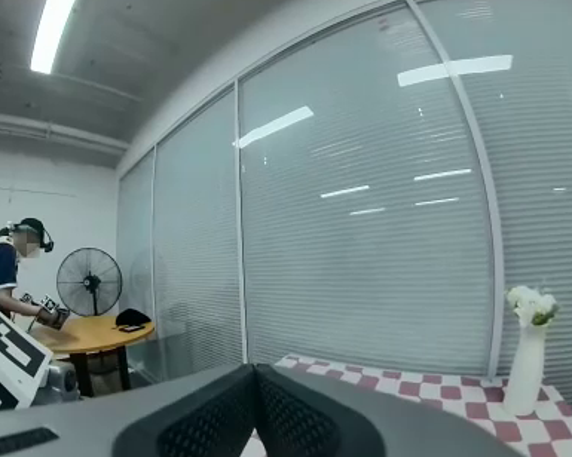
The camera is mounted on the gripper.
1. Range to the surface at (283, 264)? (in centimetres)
101.9 centimetres.
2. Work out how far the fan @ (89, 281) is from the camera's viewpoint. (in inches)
72.1 inches.
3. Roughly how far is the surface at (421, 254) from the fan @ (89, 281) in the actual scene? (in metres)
2.823 metres.
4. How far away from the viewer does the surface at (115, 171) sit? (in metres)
2.518 metres.
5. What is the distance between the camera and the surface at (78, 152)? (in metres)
2.163 metres.
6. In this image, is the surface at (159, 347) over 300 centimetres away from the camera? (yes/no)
No.
